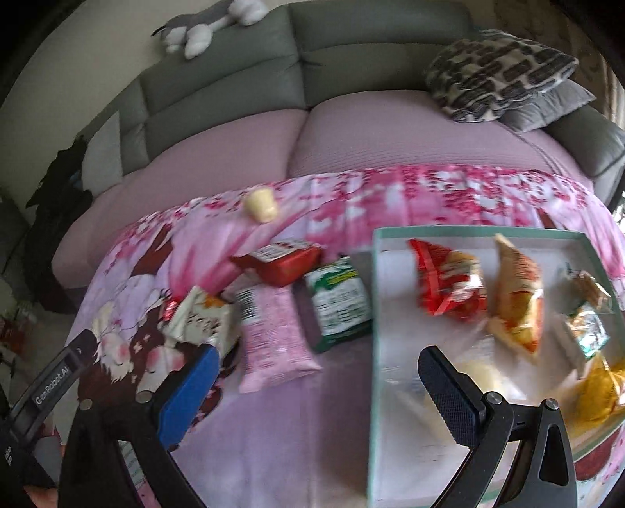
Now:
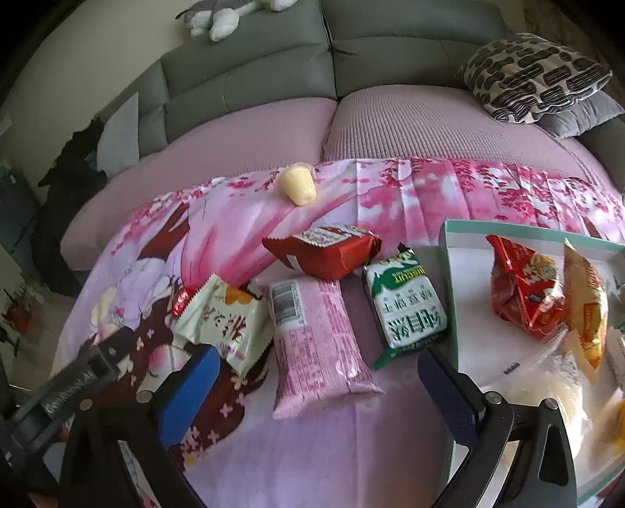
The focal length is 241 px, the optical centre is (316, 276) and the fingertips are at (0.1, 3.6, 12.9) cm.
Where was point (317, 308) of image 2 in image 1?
[268, 308]
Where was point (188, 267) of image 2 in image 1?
[174, 280]
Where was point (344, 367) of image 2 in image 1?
[288, 350]
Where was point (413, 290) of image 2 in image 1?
[344, 289]
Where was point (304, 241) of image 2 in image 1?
[256, 257]
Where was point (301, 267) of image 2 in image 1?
[259, 277]
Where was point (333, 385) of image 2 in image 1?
[279, 364]
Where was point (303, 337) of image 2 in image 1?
[257, 330]
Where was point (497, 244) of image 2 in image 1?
[417, 246]
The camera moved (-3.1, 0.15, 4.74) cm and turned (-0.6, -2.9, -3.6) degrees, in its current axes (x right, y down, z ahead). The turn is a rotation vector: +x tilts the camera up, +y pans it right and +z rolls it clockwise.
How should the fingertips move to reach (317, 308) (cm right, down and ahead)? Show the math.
In image 1: (268, 308)
Lens distortion: small
With the camera's turn undone = (268, 308) rotated by (0.6, 2.9, 3.6) degrees = (279, 302)
Parallax in x = 279 - 317 = -38 px
Pixels from centre = 279 - 316 = -37 px
Depth = (focal length × move right - pixels from centre × move ahead) / parallax = (241 × (-3.1) - (-37) × 4.74) / (-38) = (-747.1 - (-175.38)) / (-38) = -571.72 / (-38) = 15.0 cm
Right of the camera = (x - centre x) × depth / focal length = (317 - 316) × 15.0 / 241 = 0.1 cm
Down from the camera = (y - centre y) × depth / focal length = (308 - 276) × 15.0 / 241 = 2.0 cm
From the fingertips = (right, down, depth) - fingertips = (0.1, 2.0, 15.0) - (0.1, 3.6, 12.9) = (0.0, -1.6, 2.1) cm
Is that point where the fingertips would close? no
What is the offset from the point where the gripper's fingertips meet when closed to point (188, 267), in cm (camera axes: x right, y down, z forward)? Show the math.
In image 1: (174, 280)
Lens distortion: too large to triangulate
Depth ≈ 23.4 cm
Right of the camera ≈ -13.9 cm
Down from the camera ≈ -1.0 cm
From the fingertips = (right, down, depth) - fingertips = (-13.9, -1.0, 23.4) - (0.1, 3.6, 12.9) = (-14.0, -4.6, 10.5) cm
Is that point where the fingertips would close? no
